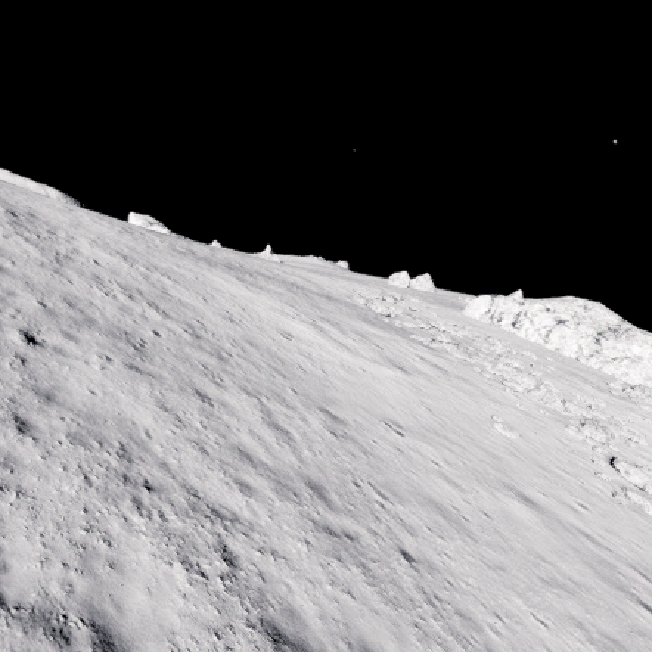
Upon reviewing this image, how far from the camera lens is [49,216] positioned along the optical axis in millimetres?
24426

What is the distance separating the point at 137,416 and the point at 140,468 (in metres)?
1.70

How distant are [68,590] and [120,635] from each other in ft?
2.68

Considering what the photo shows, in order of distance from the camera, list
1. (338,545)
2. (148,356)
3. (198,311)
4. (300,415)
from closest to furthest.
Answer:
(338,545) < (148,356) < (300,415) < (198,311)

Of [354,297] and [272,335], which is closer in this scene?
[272,335]

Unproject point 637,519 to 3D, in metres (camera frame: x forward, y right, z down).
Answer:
(17.79, 10.64, 6.66)

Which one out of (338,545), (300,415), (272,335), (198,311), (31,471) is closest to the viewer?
(31,471)

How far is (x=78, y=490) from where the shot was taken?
6952mm

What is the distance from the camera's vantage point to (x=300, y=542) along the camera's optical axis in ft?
28.7

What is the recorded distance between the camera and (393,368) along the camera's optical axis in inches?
882

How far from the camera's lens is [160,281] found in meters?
20.5

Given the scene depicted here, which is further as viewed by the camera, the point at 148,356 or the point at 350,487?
the point at 148,356

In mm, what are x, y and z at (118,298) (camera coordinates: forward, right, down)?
(15644, -7195, -938)

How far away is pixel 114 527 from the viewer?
6722 millimetres

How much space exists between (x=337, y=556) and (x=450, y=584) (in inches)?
106

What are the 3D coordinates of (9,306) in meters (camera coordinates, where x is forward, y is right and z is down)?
(11.16, -8.02, -0.49)

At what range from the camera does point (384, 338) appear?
88.2ft

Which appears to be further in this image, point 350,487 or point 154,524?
point 350,487

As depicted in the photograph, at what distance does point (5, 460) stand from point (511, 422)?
19755 mm

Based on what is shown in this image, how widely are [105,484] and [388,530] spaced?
20.2ft

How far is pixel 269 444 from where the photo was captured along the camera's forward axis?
450 inches

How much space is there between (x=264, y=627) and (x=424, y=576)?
4.21 meters

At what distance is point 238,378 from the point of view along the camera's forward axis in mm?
14137
